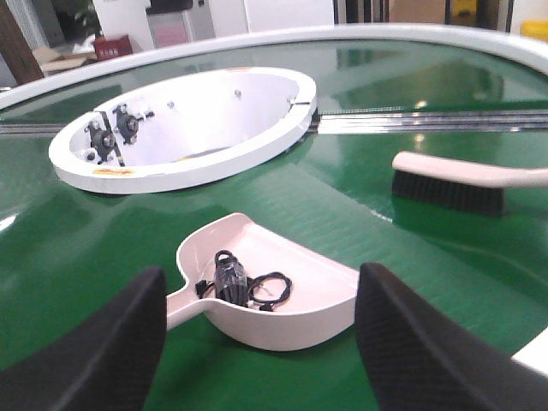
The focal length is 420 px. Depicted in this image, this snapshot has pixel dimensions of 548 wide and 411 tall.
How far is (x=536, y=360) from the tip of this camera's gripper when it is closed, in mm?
307

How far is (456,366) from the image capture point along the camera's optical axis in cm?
7.1

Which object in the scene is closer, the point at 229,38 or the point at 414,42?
the point at 414,42

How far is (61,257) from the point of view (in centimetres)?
59.5

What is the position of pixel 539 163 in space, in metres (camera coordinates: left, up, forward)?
(-0.408, 0.034, 0.625)

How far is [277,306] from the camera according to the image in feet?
1.481

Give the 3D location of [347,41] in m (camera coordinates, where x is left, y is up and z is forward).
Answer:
(-0.299, 0.511, 1.489)

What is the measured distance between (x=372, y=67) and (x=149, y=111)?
629mm

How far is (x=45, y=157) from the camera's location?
3.082 feet

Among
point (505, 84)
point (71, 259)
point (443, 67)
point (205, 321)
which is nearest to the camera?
point (205, 321)

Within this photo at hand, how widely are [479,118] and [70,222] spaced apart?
740 millimetres

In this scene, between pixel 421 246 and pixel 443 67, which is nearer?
pixel 421 246

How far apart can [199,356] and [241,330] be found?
56 mm

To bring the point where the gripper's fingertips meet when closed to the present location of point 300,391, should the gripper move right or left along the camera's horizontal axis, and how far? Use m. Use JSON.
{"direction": "right", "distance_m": 0.033}

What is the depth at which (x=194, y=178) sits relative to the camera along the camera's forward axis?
703 mm

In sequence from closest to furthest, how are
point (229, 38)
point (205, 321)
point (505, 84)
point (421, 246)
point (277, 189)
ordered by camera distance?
point (205, 321) → point (421, 246) → point (277, 189) → point (505, 84) → point (229, 38)

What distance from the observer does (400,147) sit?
0.734m

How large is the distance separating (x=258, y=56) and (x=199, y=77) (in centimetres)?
36.8

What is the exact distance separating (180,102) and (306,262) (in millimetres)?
838

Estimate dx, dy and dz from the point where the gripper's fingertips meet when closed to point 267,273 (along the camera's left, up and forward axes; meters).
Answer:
(-0.006, -0.072, 0.377)

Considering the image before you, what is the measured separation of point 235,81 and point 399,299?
115.8cm

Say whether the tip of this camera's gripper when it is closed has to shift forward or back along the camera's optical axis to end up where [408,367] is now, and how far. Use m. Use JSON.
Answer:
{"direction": "back", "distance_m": 0.034}

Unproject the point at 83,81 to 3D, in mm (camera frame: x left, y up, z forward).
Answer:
(654, 386, 1562)

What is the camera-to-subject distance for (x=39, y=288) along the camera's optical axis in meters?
0.541

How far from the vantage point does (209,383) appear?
0.389 m

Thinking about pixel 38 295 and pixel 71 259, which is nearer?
pixel 38 295

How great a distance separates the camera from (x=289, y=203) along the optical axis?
62.9 centimetres
